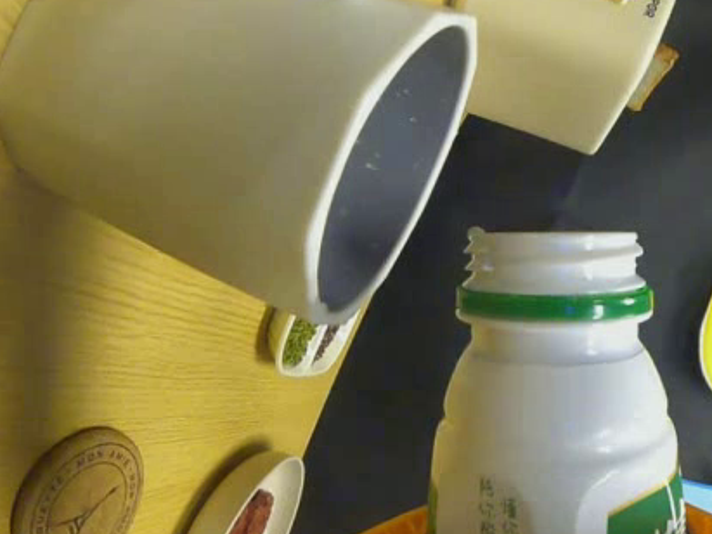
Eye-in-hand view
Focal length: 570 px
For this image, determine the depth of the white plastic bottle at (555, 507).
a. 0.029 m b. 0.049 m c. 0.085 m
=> c.
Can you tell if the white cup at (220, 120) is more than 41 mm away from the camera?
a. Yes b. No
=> a.
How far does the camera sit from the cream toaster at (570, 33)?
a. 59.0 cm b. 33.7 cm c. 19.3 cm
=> b.
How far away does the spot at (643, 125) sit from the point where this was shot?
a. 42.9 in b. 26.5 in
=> b.
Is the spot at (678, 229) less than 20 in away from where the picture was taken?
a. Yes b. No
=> b.
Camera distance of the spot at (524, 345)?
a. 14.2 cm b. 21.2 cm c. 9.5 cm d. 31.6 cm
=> c.
